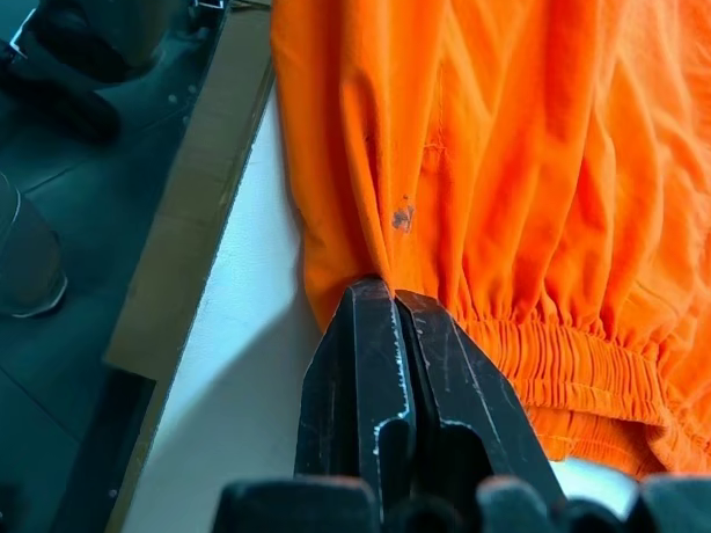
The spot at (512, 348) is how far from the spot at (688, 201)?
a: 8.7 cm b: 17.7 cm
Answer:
a
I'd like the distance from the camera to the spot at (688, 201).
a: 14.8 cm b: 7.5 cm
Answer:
a
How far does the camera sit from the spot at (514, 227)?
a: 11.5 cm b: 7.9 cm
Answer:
a
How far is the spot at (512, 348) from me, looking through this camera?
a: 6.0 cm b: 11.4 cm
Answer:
b
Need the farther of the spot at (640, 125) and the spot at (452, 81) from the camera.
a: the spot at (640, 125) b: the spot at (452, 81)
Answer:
a
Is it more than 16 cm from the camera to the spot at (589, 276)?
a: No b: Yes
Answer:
a
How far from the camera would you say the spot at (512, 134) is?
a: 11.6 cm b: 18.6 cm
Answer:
a
